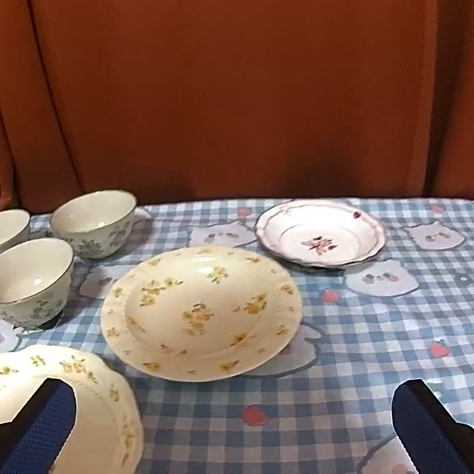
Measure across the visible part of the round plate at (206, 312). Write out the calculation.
True size ~ 20.2 cm
Edge pixels: (101, 313), (301, 313)
Apparent size = 301 - 101 = 200 px
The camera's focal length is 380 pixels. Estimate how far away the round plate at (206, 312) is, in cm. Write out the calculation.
Distance from the camera = focal length * true size / apparent size = 380 * 20.2 / 200 = 38.4 cm
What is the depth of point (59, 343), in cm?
38.9
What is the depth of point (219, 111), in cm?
54.7
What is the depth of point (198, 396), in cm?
33.3
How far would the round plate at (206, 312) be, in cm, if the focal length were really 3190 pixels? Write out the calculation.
Distance from the camera = focal length * true size / apparent size = 3190 * 20.2 / 200 = 322.2 cm
